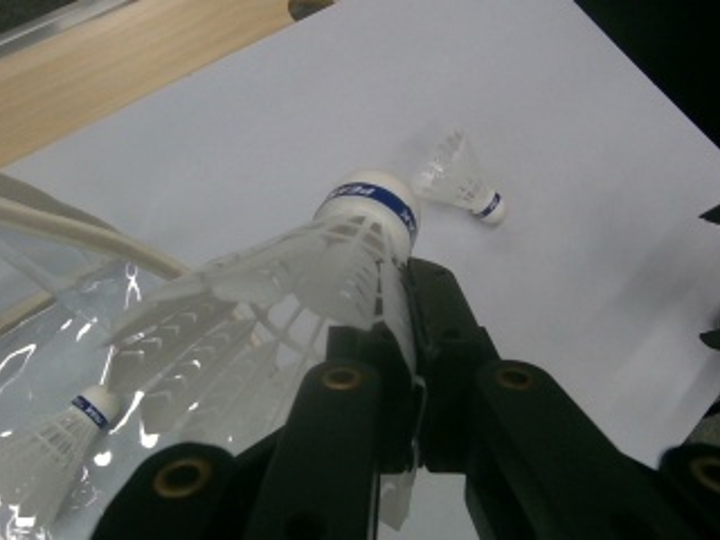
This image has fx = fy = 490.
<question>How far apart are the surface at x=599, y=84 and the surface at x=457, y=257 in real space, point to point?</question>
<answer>10.4 in.</answer>
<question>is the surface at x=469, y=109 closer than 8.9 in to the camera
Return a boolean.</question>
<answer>False</answer>
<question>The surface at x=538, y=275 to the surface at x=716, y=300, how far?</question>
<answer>7.2 in.</answer>
